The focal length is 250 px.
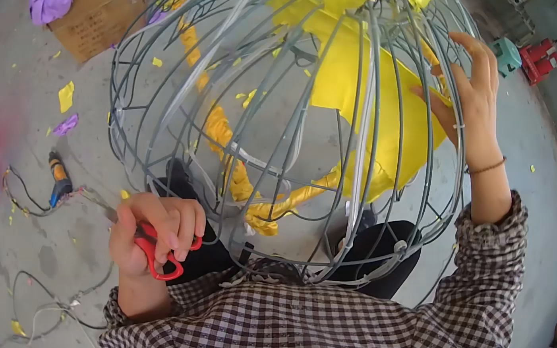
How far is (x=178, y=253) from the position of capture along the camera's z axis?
8.12 inches

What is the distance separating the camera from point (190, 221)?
214mm

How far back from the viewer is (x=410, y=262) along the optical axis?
1.622 ft

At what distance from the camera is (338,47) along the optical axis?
0.280 m

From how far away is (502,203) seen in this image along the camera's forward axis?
21.5 centimetres

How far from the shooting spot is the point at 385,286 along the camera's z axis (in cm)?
48.5
